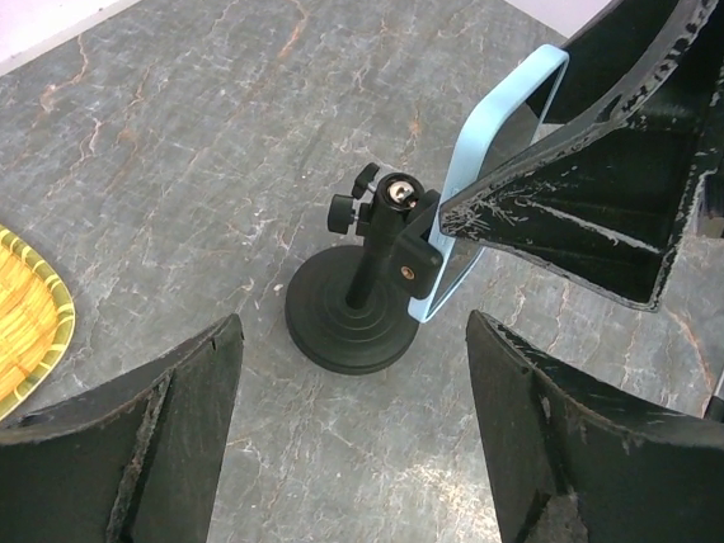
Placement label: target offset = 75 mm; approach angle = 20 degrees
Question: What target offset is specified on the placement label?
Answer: 75 mm

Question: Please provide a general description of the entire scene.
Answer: The photo looks down on a grey, marble-patterned surface with a black, round-based stand near the centre, next to a light blue rectangular frame. Large black gripper parts reach in from the bottom corners, and another black, angular structure extends from the upper right. Part of a round yellow object with a patterned rim is visible at the left edge.

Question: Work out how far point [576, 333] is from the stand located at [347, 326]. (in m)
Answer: About 0.208 metres apart.

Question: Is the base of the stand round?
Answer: Yes, it is round.

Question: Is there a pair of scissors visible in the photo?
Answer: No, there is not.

